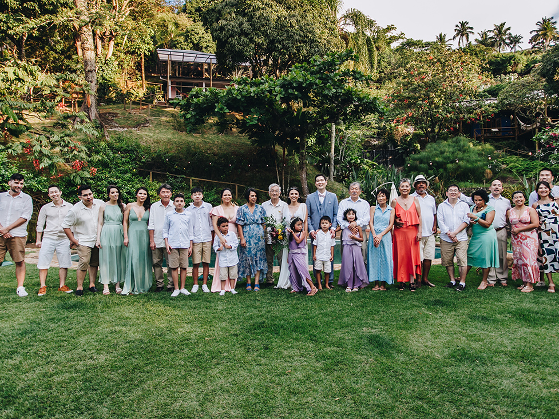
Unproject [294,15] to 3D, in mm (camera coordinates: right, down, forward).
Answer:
(589, -7637, 14589)

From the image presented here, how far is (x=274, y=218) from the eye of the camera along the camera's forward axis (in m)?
5.59

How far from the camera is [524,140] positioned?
20615 mm

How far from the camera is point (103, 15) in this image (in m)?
13.5

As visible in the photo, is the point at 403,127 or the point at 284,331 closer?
the point at 284,331

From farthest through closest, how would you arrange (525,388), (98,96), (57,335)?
1. (98,96)
2. (57,335)
3. (525,388)

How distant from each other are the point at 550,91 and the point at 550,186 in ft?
47.5

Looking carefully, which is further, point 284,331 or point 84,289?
point 84,289

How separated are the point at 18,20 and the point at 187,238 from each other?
12577 millimetres

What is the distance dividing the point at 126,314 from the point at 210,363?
5.55ft

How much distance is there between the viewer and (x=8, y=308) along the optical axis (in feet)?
14.6

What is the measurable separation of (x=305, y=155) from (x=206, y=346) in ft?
35.5

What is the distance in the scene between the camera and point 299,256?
5.31 meters

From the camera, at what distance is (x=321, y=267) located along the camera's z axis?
18.0 ft

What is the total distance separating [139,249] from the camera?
17.2 feet

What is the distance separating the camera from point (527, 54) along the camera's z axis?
31.4 meters

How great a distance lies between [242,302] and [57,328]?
2052 millimetres

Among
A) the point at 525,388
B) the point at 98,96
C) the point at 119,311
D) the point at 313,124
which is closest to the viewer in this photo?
the point at 525,388

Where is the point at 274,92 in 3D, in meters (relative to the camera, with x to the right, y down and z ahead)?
(-0.14, -3.31, 10.45)

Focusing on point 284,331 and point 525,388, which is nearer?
point 525,388

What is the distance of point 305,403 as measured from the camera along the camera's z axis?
2.57 meters

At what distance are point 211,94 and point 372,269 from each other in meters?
7.69

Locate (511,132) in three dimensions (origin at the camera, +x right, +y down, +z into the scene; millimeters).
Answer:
(13339, -4445, 21213)
